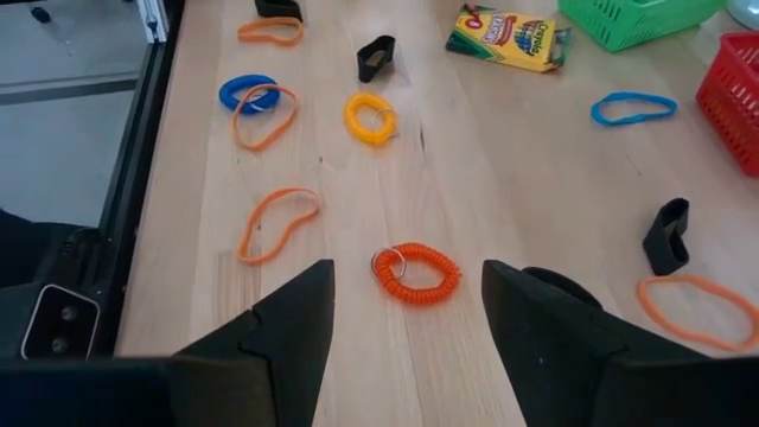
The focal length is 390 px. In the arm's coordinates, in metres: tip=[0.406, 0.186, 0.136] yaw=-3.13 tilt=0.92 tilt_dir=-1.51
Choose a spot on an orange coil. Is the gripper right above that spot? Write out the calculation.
Orange coil: at (409, 250)
Going straight down, the gripper lands at: (410, 371)
Gap right in the image ≈ 0.003 m
Gap up in the image ≈ 0.079 m
Image right, in the arm's axes = (cos(yaw), sin(yaw)) = (cos(-3.13), sin(-3.13)) = (-1.000, -0.012)
Image up, in the arm's axes = (-sin(yaw), cos(yaw)) = (0.012, -1.000)
Move = gap right * image right + gap up * image up = 0.003 * (-1.000, -0.012) + 0.079 * (0.012, -1.000) = (-0.002, -0.079) m
Target = tip + move = (0.406, 0.186) + (-0.002, -0.079) = (0.404, 0.107) m
Length of the move = sqrt((-0.002)^2 + (-0.079)^2) = 0.079 m
Lined up (within 0.02 m)? 0.079 >= 0.02, so no
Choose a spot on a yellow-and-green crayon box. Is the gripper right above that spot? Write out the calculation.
Yellow-and-green crayon box: at (504, 37)
Going straight down, the gripper lands at: (410, 371)
Gap right in the image ≈ 0.107 m
Gap up in the image ≈ 0.309 m
Image right, in the arm's axes = (cos(yaw), sin(yaw)) = (cos(-3.13), sin(-3.13)) = (-1.000, -0.012)
Image up, in the arm's axes = (-sin(yaw), cos(yaw)) = (0.012, -1.000)
Move = gap right * image right + gap up * image up = 0.107 * (-1.000, -0.012) + 0.309 * (0.012, -1.000) = (-0.103, -0.310) m
Target = tip + move = (0.406, 0.186) + (-0.103, -0.310) = (0.303, -0.124) m
Length of the move = sqrt((-0.103)^2 + (-0.310)^2) = 0.327 m
Lined up (within 0.02 m)? 0.327 >= 0.02, so no
